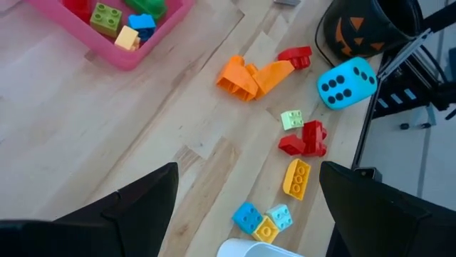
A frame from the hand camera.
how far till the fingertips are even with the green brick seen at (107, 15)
24.6 cm
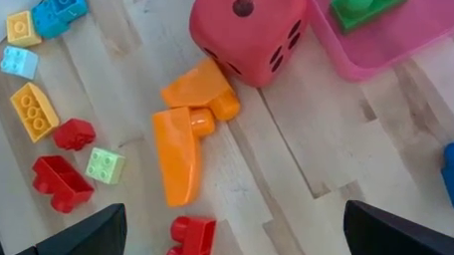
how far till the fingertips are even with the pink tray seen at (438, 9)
23.3 cm
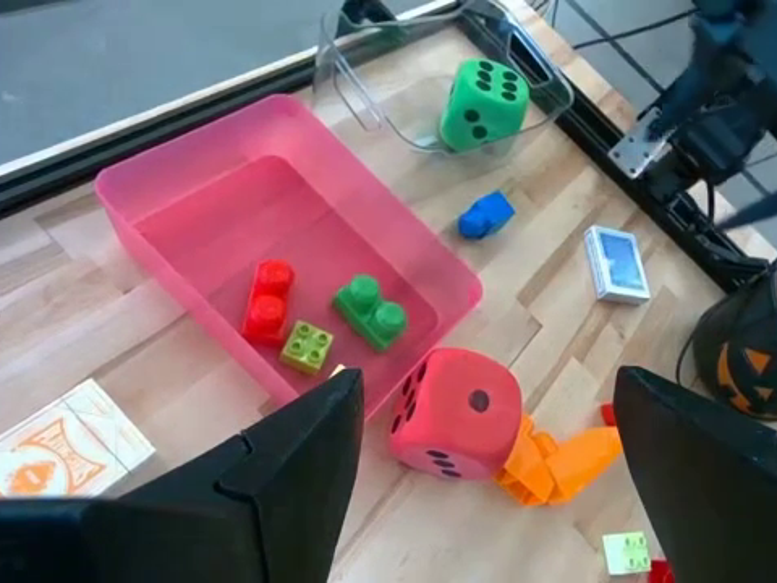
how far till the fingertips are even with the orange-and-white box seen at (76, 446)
17.7 cm
